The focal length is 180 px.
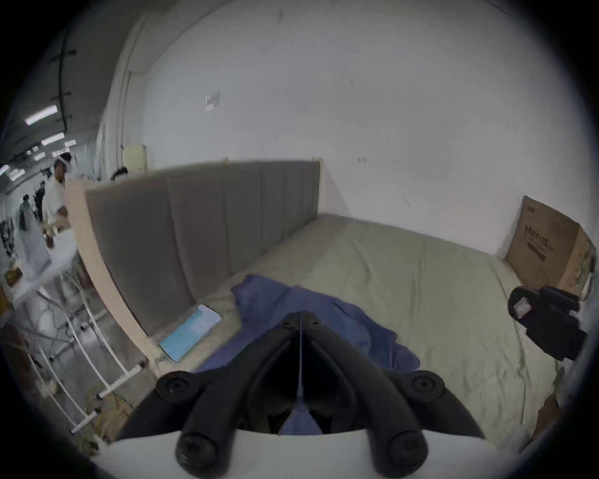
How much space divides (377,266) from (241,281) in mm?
483

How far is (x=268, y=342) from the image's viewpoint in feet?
0.25

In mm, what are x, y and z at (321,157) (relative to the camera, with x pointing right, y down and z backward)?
(145, -545, -1083)

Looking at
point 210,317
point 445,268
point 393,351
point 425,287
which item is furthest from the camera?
point 445,268

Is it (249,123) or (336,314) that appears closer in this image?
(336,314)

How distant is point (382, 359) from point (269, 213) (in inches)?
22.79

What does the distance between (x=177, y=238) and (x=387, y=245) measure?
819 millimetres

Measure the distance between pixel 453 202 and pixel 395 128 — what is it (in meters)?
0.57

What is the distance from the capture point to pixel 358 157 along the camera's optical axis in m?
0.99

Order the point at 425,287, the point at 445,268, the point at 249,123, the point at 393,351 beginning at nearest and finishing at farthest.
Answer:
the point at 393,351, the point at 425,287, the point at 445,268, the point at 249,123

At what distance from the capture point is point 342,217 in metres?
1.13

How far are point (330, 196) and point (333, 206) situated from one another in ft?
0.24

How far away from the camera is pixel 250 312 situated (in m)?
0.40

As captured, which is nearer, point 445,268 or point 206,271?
point 206,271

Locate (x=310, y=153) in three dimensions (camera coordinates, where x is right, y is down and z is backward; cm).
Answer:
(7.5, -58.3, -110.1)

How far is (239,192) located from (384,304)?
520mm

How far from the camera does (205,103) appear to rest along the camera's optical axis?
123.7 cm

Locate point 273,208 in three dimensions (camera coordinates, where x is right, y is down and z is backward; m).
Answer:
(-0.101, -0.124, -0.668)

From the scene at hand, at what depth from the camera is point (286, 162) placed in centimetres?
69.8

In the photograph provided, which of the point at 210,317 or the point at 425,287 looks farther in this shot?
the point at 425,287

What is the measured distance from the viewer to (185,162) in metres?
1.67

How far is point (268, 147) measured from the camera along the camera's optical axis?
3.945 feet

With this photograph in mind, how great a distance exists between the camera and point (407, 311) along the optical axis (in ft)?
1.34
